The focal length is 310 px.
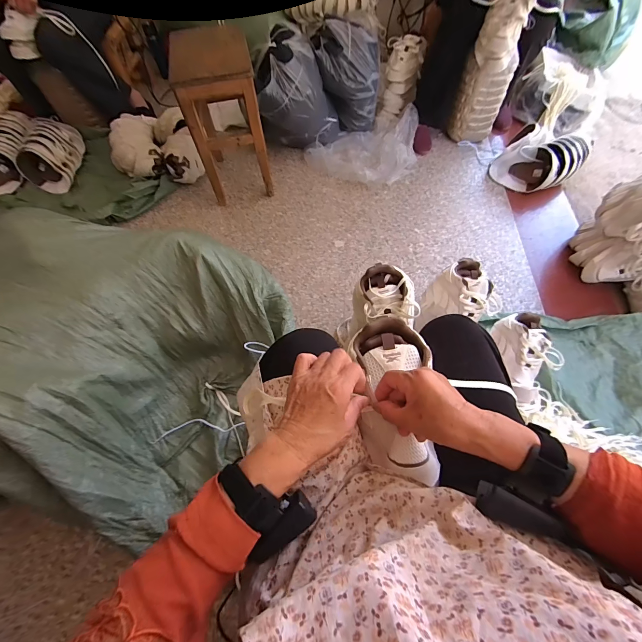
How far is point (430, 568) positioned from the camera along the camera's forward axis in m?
0.24

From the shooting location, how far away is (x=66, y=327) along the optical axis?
25.20 inches

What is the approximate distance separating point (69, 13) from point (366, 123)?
3.930ft

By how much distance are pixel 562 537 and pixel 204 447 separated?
0.71 metres

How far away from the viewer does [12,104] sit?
135.5 centimetres

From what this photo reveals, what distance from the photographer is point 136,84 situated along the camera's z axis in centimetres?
145.7

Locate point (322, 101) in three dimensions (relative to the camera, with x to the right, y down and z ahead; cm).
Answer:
(0.5, -86.2, 121.5)

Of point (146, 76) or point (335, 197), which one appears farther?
point (146, 76)

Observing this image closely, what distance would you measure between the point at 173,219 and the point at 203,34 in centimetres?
57.5

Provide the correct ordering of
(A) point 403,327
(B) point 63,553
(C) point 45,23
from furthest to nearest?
(C) point 45,23, (B) point 63,553, (A) point 403,327

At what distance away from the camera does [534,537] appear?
0.29m

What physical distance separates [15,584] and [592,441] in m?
1.32

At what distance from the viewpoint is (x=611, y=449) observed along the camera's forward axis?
29.49 inches

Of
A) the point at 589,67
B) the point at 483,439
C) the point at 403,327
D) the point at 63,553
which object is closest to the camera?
the point at 483,439

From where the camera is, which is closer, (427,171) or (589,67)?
(427,171)

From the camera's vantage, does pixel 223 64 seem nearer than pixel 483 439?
No

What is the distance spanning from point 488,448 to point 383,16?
2.03 metres

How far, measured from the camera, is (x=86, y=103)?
130.6 cm

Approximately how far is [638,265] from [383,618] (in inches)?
47.27

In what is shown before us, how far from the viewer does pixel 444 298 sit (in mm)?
775

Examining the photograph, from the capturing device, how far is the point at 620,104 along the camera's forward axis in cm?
174.9

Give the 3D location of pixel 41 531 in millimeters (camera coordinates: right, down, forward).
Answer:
(-616, 465, 684)

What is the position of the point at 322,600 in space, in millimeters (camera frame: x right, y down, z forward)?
(1, 187, 208)
